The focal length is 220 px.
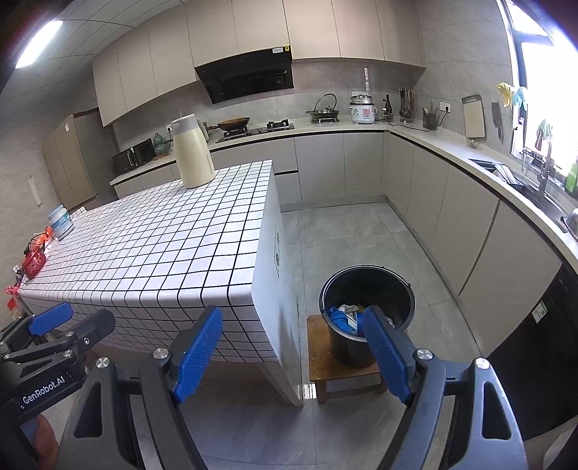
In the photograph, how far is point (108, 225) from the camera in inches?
24.97

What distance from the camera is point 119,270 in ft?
1.317

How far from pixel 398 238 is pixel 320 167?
3.051ft

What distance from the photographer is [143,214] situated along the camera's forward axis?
0.627 metres

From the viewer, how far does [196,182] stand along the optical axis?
0.709m

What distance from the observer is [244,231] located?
1.451ft

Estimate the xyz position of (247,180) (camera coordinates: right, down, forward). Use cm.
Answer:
(-14.1, -22.2, 68.2)

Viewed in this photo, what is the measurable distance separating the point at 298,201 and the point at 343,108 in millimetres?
1176

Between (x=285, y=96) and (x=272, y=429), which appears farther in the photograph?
(x=285, y=96)

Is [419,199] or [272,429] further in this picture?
[419,199]

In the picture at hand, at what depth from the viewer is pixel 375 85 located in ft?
5.850

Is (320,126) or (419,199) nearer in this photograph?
(419,199)

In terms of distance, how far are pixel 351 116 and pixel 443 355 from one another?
2024 millimetres

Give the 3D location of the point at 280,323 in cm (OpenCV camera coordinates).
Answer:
(-2.7, 20.0, 57.2)

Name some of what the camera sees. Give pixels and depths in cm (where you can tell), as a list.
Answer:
- small wooden stool (340, 369): 59.9 cm
- bucket (352, 352): 50.3 cm
- L-shaped counter (466, 161): 82.4 cm
- white jar (60, 221)
- cream jug (192, 157): 65.5 cm
- table (145, 253): 43.6 cm

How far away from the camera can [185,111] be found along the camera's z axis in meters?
1.912

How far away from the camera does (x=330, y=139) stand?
173.2cm

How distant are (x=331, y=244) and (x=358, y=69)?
6.227 feet
